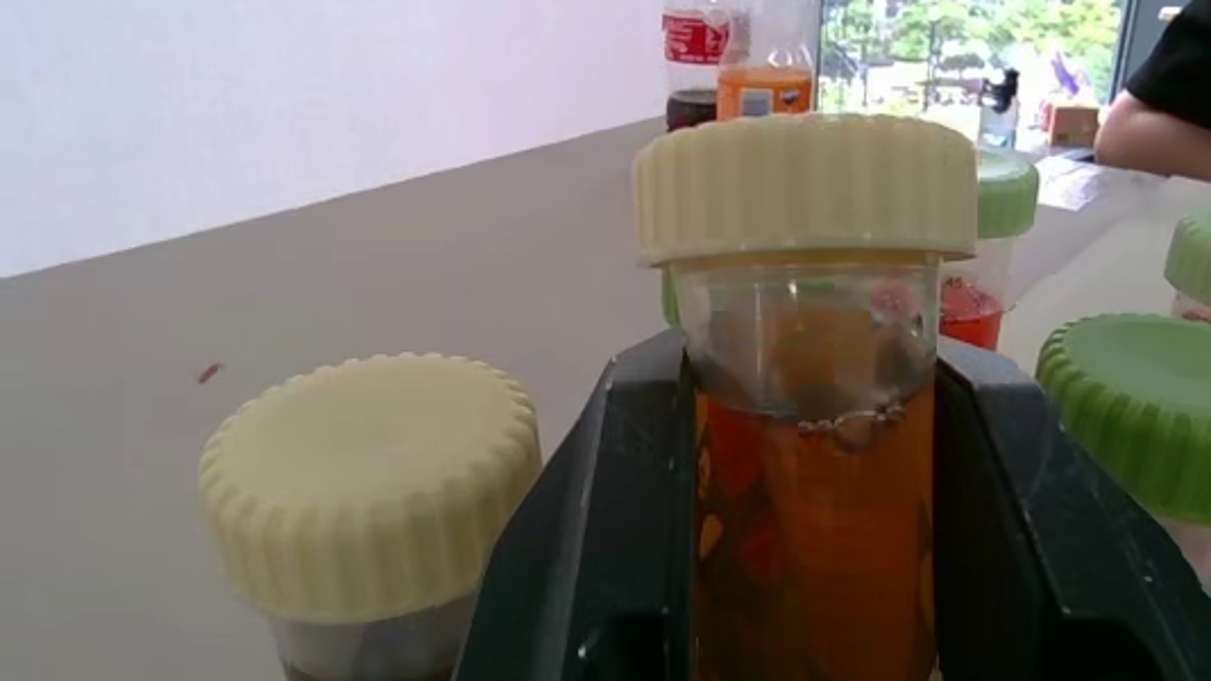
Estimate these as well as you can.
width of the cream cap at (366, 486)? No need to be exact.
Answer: Approximately 4 centimetres.
